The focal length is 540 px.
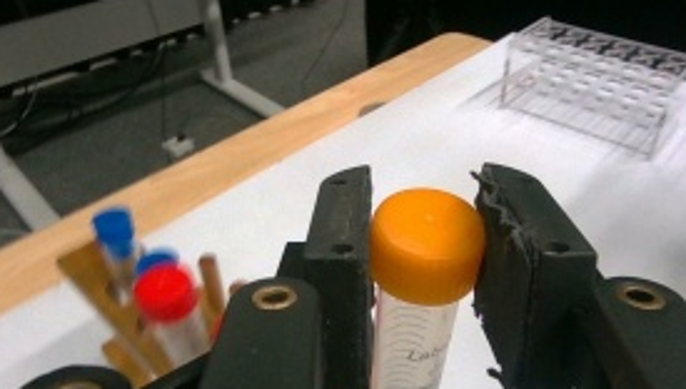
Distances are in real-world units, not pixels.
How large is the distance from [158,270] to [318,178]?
0.901 ft

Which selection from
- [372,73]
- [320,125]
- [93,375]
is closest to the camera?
[93,375]

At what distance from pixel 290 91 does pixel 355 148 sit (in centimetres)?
152.3

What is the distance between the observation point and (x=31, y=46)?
155.0 centimetres

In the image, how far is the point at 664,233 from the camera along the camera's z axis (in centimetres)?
39.1

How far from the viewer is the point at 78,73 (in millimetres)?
2100

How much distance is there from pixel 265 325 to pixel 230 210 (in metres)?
0.38

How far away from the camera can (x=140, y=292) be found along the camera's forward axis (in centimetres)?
19.2

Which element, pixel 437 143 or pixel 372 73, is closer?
pixel 437 143

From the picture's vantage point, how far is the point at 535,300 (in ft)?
0.25

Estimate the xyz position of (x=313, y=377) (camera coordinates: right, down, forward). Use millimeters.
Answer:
(-3, 20, 59)

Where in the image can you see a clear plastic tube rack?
(599, 83)

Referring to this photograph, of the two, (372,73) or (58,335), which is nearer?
(58,335)

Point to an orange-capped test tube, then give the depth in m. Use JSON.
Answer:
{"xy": [425, 245], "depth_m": 0.090}

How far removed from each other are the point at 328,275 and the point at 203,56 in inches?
90.54

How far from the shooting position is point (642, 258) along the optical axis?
1.220 feet

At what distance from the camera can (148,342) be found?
0.23m

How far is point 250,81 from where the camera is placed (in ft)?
6.71

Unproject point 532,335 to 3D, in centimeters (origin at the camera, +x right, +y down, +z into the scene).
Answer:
(2.8, 2.1, 7.8)
